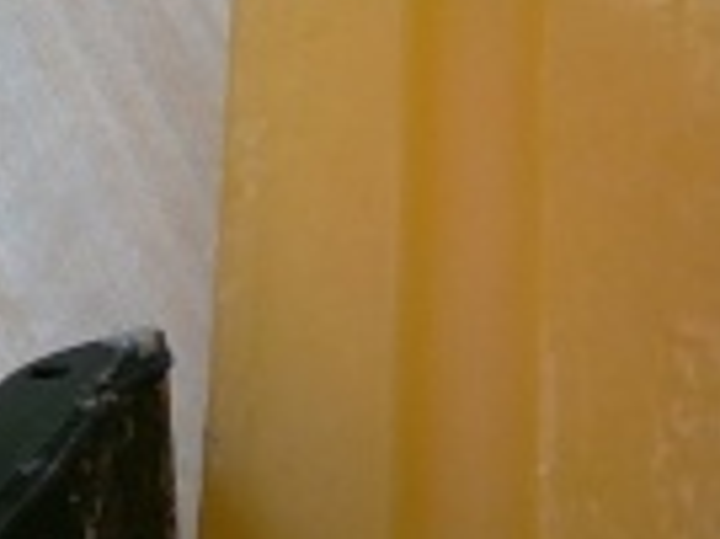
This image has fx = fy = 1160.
Query: Depth of the spot at pixel (658, 301) from the viewer?
Result: 0.090 m
Query: please estimate depth for the spot at pixel (386, 370)
Result: 0.093 m
Query: The spot at pixel (168, 189) vs the spot at pixel (504, 253): is the first one nearer the camera? (Y/N)
Result: N
Query: Give me the range from the camera to the spot at pixel (344, 280).
Result: 0.095 m
